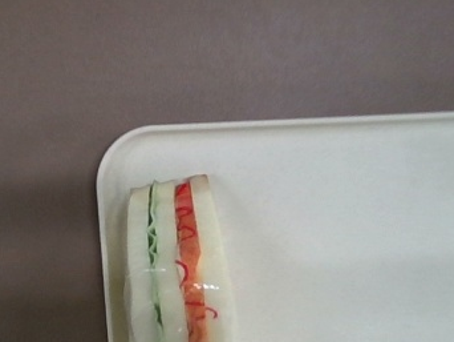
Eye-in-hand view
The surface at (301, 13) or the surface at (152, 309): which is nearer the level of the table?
The surface at (301, 13).
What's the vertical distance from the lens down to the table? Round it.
Roughly 0.30m.
